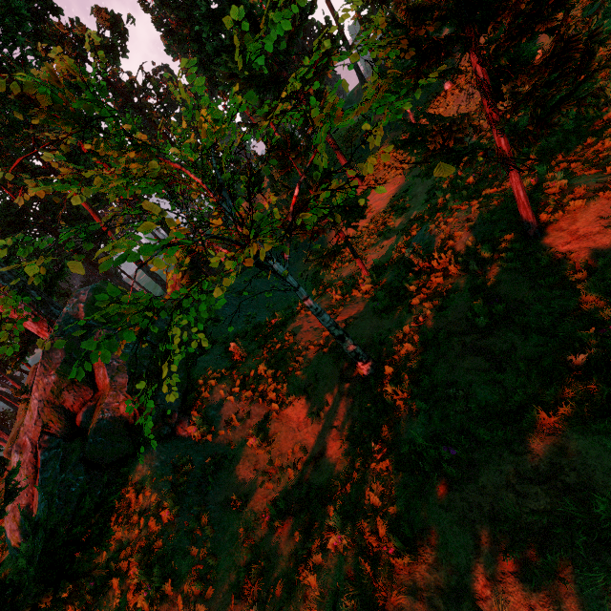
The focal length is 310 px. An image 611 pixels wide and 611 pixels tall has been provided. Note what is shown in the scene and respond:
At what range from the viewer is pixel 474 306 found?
18.8ft

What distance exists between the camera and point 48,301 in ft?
44.0

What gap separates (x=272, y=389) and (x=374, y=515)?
468 centimetres

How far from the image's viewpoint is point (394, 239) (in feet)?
47.0

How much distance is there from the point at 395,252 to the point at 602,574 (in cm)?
1143

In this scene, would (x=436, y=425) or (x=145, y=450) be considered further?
(x=145, y=450)

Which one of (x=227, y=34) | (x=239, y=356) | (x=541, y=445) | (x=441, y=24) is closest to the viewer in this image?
(x=541, y=445)

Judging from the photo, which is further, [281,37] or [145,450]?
[281,37]

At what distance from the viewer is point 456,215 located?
8.68 meters

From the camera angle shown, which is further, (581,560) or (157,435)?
(157,435)

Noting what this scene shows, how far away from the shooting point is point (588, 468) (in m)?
3.31

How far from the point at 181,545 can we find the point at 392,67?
26.1 meters

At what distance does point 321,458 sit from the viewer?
659 cm

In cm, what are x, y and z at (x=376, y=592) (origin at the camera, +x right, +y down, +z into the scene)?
(90, 361, 385)

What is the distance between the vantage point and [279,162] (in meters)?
10.1

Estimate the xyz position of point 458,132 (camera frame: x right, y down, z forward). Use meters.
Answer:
(2.53, -2.86, 5.04)

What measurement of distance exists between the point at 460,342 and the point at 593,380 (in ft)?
6.28

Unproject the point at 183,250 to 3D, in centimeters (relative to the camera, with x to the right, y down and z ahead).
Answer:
(-268, -121, 674)

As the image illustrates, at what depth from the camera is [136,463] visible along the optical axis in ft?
27.1

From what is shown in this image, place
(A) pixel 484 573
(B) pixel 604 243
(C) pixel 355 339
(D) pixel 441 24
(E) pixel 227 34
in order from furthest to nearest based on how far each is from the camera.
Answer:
(E) pixel 227 34 → (C) pixel 355 339 → (B) pixel 604 243 → (D) pixel 441 24 → (A) pixel 484 573

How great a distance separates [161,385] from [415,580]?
8.41 meters

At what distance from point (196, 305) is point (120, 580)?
6157 mm

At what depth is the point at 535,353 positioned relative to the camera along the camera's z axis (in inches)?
188
